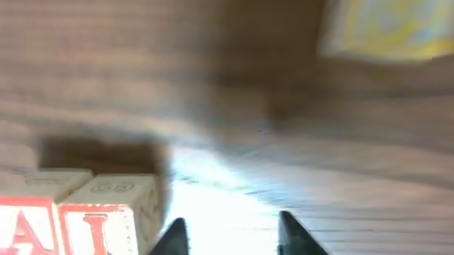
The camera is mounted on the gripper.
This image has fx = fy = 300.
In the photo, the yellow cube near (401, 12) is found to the right of the gripper.
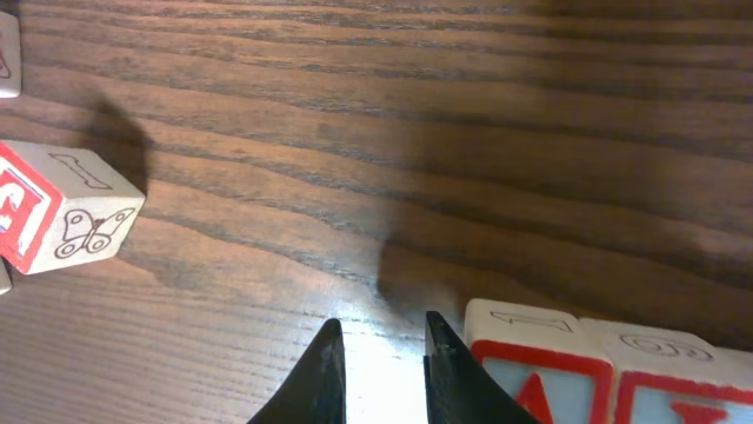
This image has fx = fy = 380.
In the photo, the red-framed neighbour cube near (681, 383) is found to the right of the gripper.
